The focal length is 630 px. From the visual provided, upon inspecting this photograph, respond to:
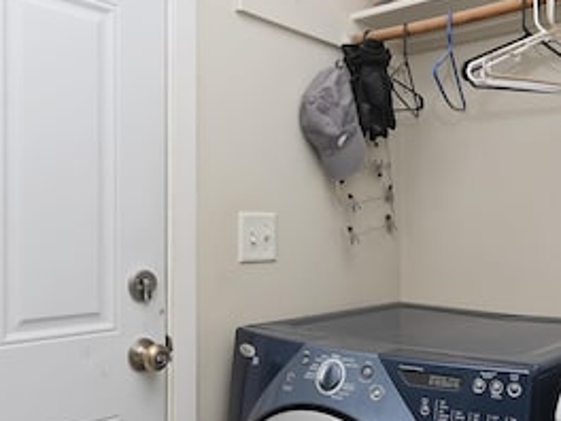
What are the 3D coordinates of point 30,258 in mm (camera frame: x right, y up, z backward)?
(-443, -87, -1169)

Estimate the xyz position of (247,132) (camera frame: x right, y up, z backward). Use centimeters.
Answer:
(-7, 19, -153)

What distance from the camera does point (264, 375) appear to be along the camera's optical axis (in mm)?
1322

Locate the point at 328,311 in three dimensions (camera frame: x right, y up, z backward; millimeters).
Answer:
(136, -276, -1712)

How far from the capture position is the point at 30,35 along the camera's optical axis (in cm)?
118

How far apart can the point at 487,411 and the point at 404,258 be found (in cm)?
100

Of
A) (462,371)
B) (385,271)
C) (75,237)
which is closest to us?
(462,371)

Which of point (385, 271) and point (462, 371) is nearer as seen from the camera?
point (462, 371)

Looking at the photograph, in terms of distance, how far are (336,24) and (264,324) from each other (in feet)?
2.79

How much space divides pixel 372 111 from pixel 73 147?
2.65 feet

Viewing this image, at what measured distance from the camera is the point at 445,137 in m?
1.86

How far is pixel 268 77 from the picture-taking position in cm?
159

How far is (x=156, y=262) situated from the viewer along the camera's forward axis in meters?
1.35

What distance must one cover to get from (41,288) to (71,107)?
1.12 feet

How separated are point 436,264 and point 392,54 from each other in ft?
2.16

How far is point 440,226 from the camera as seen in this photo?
6.15 ft

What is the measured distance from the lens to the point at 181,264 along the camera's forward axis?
4.53ft

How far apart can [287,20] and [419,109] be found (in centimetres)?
51

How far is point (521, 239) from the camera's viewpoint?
1704mm

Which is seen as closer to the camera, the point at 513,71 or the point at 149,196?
the point at 149,196

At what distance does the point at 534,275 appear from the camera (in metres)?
1.67

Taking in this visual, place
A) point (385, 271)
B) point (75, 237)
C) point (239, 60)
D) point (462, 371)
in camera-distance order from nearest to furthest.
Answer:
point (462, 371)
point (75, 237)
point (239, 60)
point (385, 271)

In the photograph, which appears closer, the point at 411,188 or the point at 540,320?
the point at 540,320
